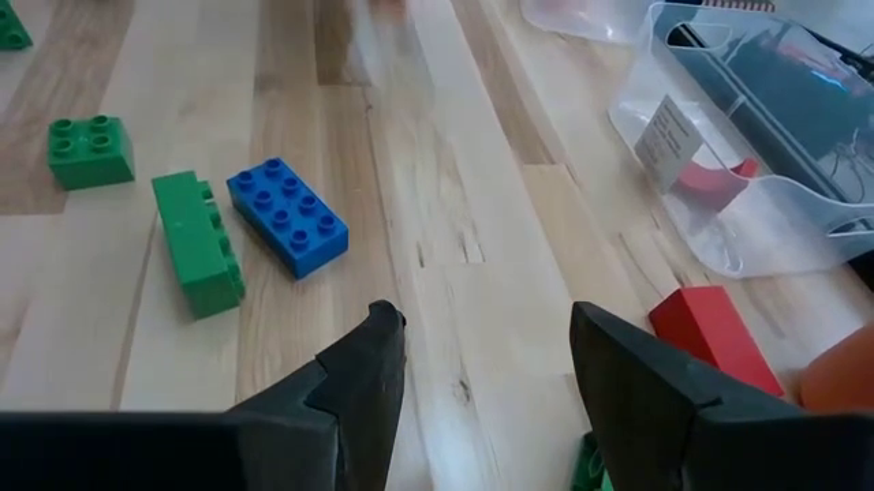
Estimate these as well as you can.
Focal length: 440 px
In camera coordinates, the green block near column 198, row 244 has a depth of 19.5 centimeters.
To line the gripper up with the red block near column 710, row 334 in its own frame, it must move 6.1 centimeters down.
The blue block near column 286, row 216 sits 15.2 centimeters from the gripper's fingertips.
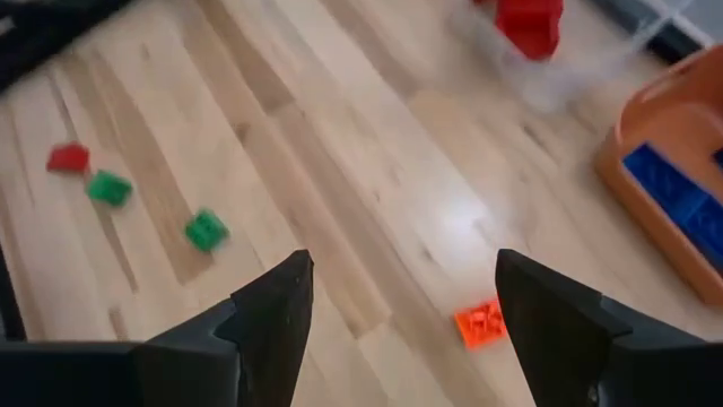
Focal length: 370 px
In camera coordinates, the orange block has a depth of 30.5 centimeters.
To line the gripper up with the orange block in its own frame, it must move 14.3 centimeters down.
